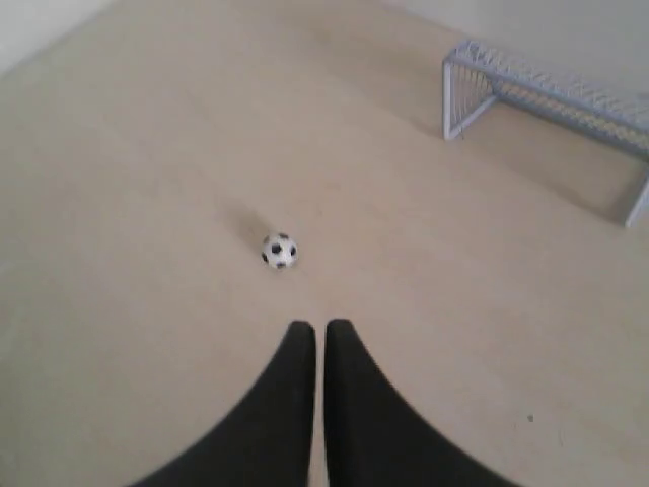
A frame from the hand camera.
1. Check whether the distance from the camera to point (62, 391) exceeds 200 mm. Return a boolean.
True
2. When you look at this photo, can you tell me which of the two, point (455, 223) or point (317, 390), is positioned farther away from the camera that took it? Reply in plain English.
Measured from the camera, the farther of point (455, 223) and point (317, 390) is point (455, 223).
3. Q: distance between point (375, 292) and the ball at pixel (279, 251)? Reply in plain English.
The direct distance between point (375, 292) and the ball at pixel (279, 251) works out to 103 mm.
